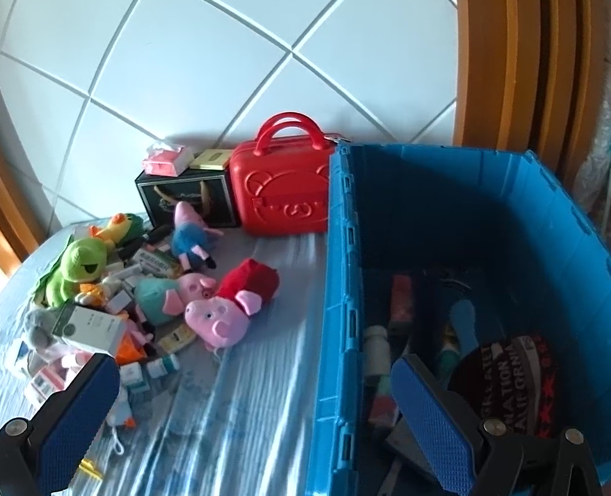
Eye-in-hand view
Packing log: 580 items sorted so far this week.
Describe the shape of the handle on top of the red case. The handle is a curved arch.
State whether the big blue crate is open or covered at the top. Open at the top
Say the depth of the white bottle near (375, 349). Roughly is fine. 54 cm
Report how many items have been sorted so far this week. So far this week, 580 items have been sorted.
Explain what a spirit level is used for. A spirit level is used to check whether a surface is perfectly horizontal or vertical.
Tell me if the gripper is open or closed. The gripper is open.
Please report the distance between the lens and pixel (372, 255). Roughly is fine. 72 cm
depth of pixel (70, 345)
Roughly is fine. 51 cm
